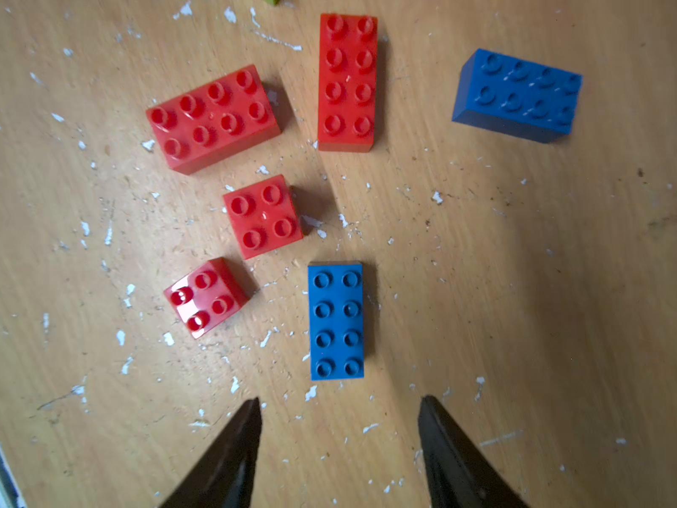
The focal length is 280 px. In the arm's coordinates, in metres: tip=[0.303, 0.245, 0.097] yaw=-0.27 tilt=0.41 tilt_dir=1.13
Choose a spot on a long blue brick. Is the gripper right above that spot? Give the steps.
Long blue brick: pixel (518, 98)
Going straight down, the gripper lands at: (325, 341)
Error right in the picture ≈ 0.105 m
Error up in the picture ≈ 0.127 m
Picture right, in the arm's axes = (cos(yaw), sin(yaw)) = (cos(-0.27), sin(-0.27)) = (0.964, -0.267)
Picture up, in the arm's axes = (-sin(yaw), cos(yaw)) = (0.267, 0.964)
Move = error right * picture right + error up * picture up = 0.105 * (0.964, -0.267) + 0.127 * (0.267, 0.964) = (0.135, 0.094) m
Goal = tip + move = (0.303, 0.245) + (0.135, 0.094) = (0.438, 0.339) m
Distance to move = sqrt(0.135^2 + 0.094^2) = 0.165 m
Lined up (within 0.02 m)? 0.165 >= 0.02, so no
